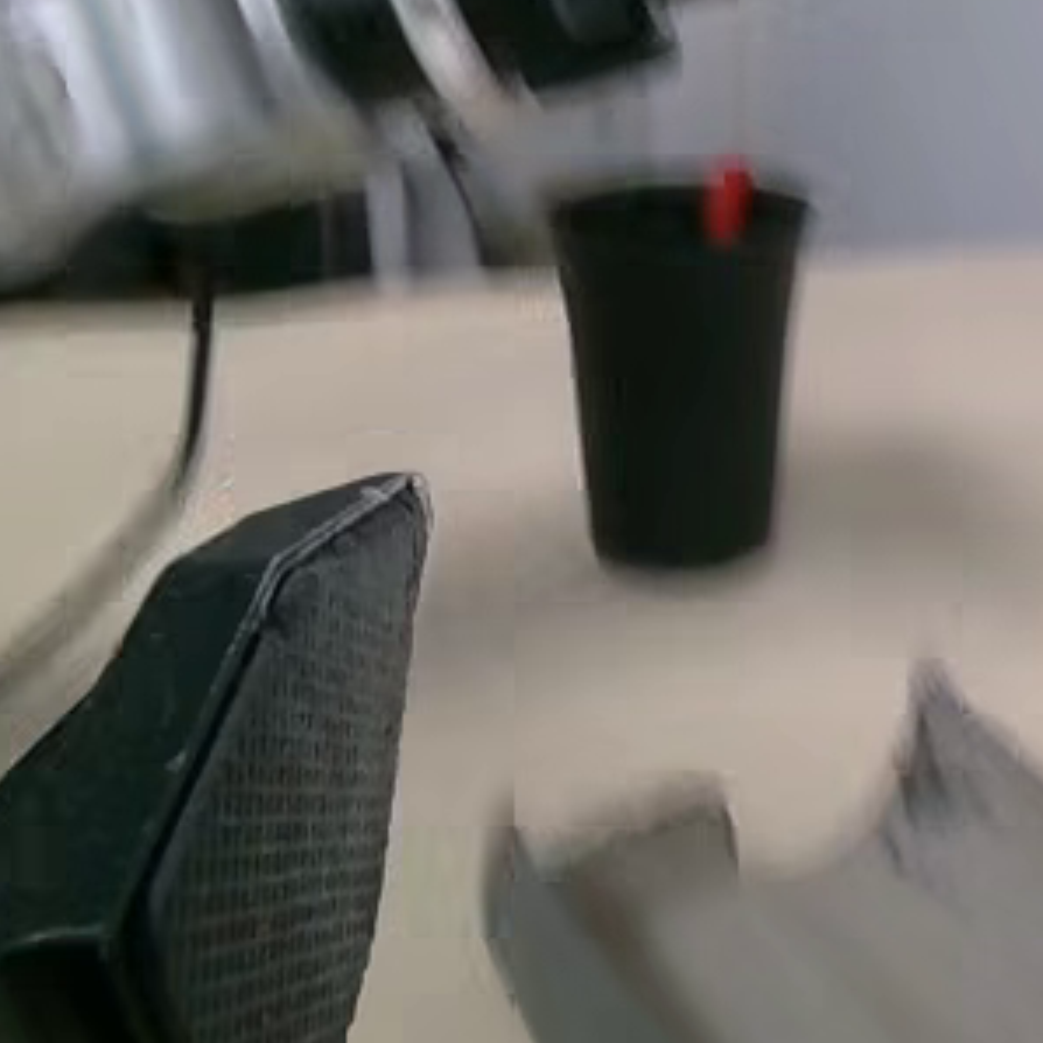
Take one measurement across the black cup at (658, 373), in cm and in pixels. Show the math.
Real span ~ 6.1 cm
Opposite edges: (576, 367), (782, 384)
Span in pixels = sqrt((782 - 576)**2 + (384 - 367)**2) = 207 px
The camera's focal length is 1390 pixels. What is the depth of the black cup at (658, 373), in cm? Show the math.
Distance = focal length * real span / span in pixels = 1390 * 6.1 / 207 = 41.0 cm
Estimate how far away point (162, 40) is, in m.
0.269
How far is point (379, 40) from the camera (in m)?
0.279
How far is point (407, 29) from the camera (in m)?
0.277
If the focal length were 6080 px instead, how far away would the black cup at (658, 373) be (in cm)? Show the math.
Distance = focal length * real span / span in pixels = 6080 * 6.1 / 207 = 179.2 cm
